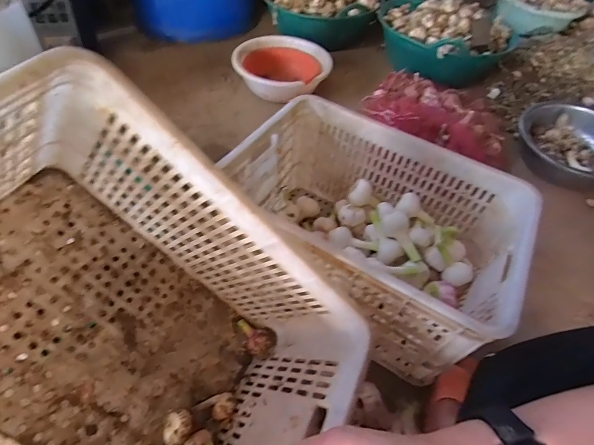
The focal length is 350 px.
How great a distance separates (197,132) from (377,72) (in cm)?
77.4

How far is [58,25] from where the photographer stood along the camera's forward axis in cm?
117.1

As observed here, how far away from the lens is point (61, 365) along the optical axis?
1.636 ft

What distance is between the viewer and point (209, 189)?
429mm

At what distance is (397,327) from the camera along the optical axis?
600 millimetres

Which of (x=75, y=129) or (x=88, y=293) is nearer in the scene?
(x=75, y=129)

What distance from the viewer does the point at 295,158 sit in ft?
2.904

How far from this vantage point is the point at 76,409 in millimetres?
498

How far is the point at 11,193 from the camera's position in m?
0.509

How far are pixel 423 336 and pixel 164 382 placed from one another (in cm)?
44.0

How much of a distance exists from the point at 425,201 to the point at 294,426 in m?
0.548

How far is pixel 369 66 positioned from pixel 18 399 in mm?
1479

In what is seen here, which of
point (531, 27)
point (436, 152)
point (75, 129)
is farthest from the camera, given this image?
point (531, 27)

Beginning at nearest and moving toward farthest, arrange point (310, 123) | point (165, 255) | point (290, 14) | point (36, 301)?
point (36, 301)
point (165, 255)
point (310, 123)
point (290, 14)

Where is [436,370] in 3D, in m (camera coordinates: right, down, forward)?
(0.250, 0.266, 0.621)

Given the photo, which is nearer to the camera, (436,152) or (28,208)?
(28,208)

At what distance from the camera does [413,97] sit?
119.8cm

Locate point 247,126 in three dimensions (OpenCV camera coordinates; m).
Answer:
(-0.164, -0.317, 1.141)

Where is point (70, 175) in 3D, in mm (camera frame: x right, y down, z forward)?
(-363, -76, 555)

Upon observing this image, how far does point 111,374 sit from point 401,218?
596 mm

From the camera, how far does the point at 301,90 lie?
1156 mm

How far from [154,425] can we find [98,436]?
0.256ft
